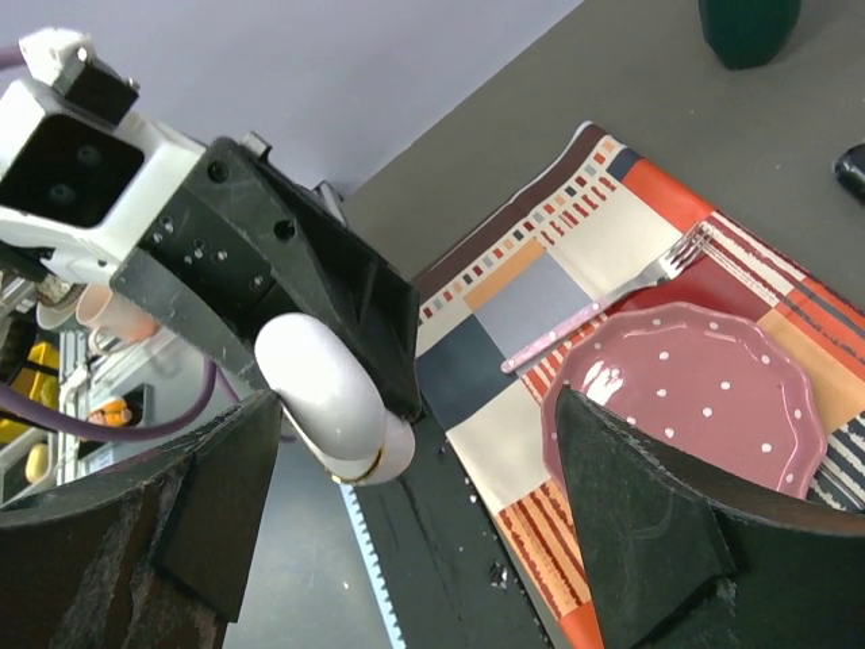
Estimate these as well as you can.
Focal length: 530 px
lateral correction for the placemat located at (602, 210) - Right
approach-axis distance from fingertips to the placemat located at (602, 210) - 34 centimeters
